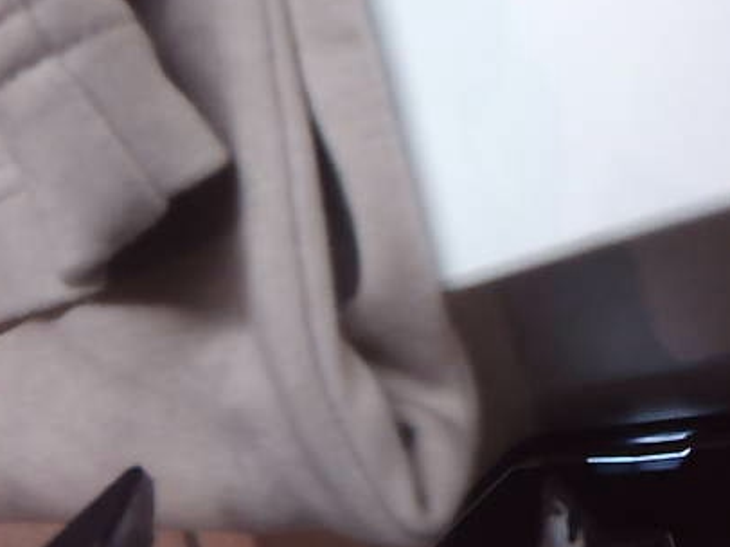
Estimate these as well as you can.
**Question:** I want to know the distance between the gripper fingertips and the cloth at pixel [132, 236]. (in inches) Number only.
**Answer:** 1.5

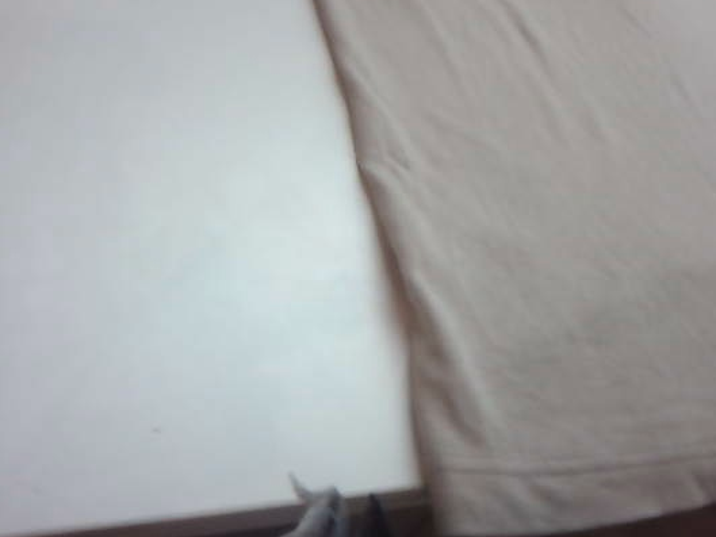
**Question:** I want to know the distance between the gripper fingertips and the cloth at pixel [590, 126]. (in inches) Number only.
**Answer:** 12.7

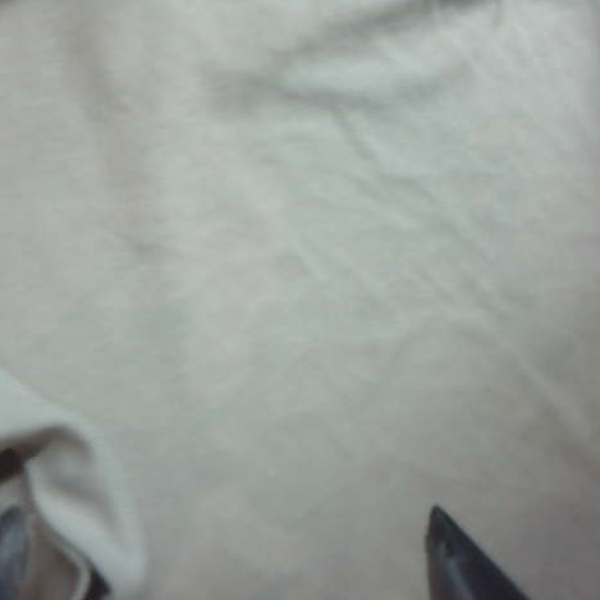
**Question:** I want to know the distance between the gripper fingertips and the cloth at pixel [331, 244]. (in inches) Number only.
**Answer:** 4.8

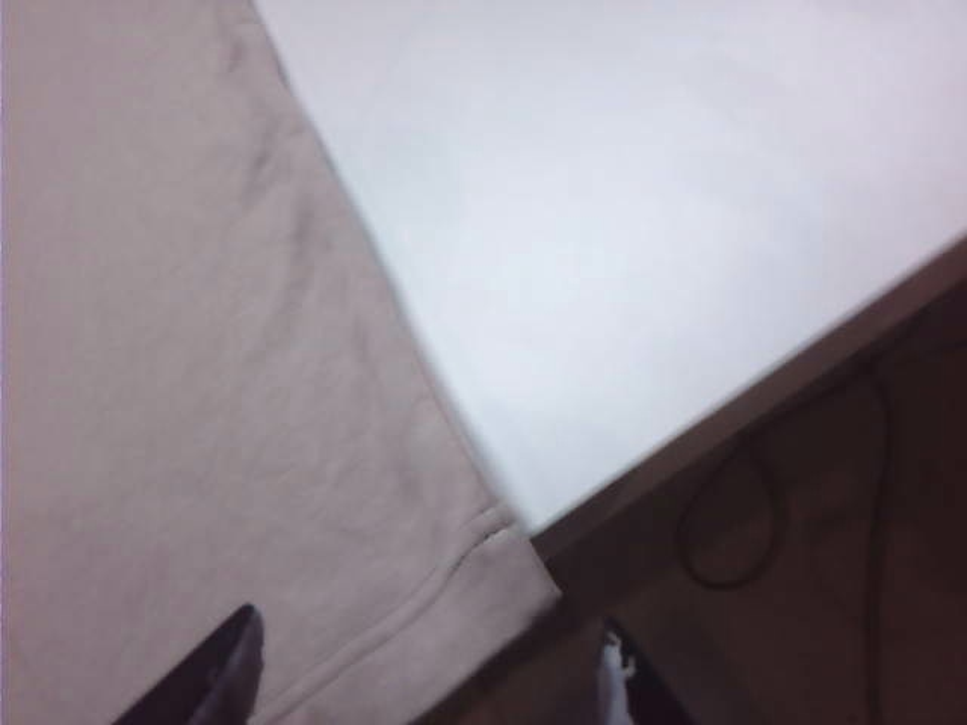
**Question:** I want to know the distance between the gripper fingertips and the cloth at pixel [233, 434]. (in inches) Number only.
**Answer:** 5.6

